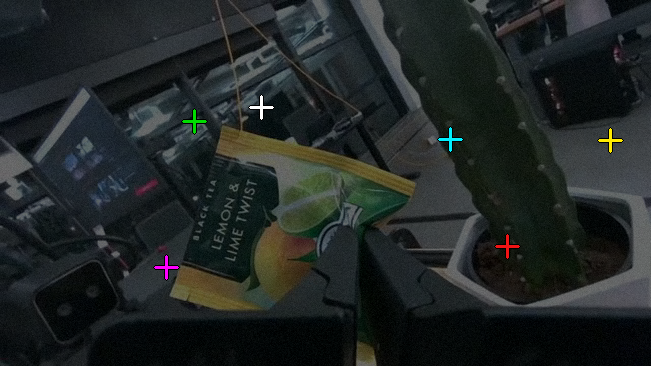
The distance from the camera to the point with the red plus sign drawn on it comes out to 0.253m.
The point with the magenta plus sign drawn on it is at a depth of 0.978m.
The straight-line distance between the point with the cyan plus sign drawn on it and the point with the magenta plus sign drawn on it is 0.987m.
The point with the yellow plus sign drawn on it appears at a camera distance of 2.012m.
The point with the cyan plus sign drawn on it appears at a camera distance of 0.232m.
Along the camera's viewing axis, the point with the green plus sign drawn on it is 3.714m out.
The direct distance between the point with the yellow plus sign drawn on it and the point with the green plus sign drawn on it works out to 3.724m.
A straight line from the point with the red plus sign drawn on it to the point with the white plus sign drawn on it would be 4.166m long.
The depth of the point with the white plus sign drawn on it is 4.160m.
